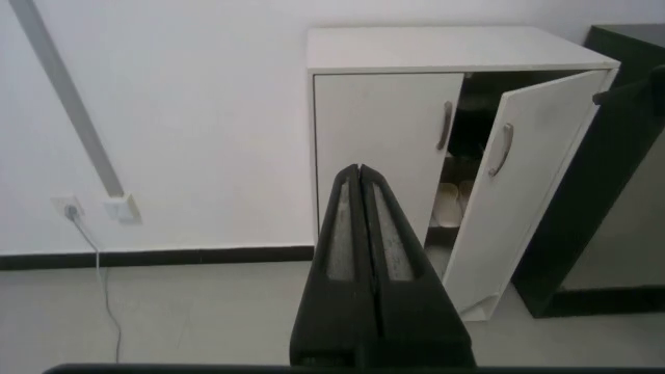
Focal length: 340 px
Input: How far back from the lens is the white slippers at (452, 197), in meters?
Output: 0.826
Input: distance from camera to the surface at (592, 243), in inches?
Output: 28.6
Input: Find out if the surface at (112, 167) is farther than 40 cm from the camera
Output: Yes
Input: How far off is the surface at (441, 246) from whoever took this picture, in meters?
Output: 0.931
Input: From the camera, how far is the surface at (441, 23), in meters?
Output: 0.691
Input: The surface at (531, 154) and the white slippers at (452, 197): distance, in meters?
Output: 0.282
